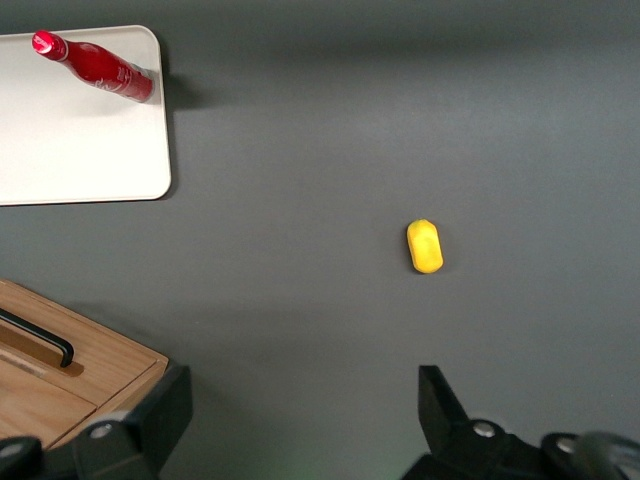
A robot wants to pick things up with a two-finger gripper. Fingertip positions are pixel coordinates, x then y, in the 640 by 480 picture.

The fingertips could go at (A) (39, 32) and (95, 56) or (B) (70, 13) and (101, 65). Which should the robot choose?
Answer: A

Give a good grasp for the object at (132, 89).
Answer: [[53, 74], [83, 38]]

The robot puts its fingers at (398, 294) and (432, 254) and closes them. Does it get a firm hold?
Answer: No

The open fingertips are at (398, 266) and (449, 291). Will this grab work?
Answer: No

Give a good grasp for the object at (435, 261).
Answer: [[402, 249], [442, 240]]

